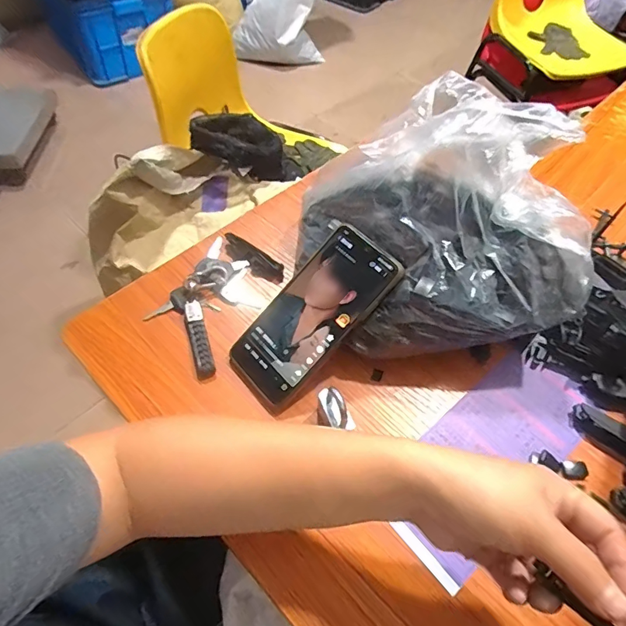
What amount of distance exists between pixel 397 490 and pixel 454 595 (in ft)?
0.45

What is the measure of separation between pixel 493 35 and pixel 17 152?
61.18 inches

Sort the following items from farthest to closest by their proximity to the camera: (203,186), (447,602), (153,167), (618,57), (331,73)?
(331,73) → (618,57) → (203,186) → (153,167) → (447,602)

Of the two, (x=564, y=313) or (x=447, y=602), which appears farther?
(x=564, y=313)

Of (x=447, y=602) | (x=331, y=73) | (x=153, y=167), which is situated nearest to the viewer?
(x=447, y=602)

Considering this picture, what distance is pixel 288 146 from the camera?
1.10 meters

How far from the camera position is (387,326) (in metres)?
0.39

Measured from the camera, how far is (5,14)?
192.3cm

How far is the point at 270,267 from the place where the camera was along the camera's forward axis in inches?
19.16

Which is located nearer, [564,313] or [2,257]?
[564,313]

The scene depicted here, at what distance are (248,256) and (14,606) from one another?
35.3 cm

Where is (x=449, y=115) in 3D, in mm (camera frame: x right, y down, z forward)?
(110, -159, 354)

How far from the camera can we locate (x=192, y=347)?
42.3 cm

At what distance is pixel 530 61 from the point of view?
123.9 centimetres

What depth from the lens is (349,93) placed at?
6.381ft

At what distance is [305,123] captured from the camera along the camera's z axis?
1704mm

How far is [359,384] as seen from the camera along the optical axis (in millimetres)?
412

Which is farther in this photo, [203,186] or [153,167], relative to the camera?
[203,186]

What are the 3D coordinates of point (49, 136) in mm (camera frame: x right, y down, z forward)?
(-933, -625, 1555)

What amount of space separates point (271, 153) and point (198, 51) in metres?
0.27

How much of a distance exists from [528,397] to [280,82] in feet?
5.60

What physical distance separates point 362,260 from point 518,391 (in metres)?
0.20

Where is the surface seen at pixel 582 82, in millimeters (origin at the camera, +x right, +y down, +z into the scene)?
(808, -691, 1317)
